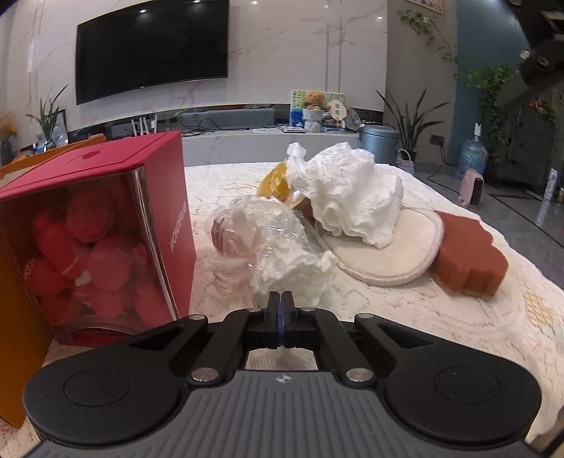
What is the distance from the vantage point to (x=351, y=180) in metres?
0.249

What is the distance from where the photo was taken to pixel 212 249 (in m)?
0.250

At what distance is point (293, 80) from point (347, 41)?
51.4 centimetres

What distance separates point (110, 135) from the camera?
1.553 meters

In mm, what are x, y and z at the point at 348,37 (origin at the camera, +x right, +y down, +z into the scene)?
(474, -1419, 1438)

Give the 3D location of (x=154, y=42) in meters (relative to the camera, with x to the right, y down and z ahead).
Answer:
(-0.827, -1.259, 1.213)

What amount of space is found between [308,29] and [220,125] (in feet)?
3.112

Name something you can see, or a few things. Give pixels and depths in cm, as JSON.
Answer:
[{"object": "brown sponge", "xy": [469, 260], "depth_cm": 18.1}, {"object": "red box", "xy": [105, 225], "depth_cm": 10.7}]

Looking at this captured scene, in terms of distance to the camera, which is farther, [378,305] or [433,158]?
[433,158]

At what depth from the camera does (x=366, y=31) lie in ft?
4.640

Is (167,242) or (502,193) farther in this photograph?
(502,193)

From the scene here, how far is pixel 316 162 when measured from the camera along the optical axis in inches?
9.82

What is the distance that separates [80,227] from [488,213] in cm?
194.6

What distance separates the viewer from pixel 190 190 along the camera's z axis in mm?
387

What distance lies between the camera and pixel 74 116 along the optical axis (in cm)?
139.8

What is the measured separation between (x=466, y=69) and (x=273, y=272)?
263.1 centimetres

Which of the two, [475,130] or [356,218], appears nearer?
[356,218]

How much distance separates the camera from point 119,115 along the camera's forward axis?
1.494 m
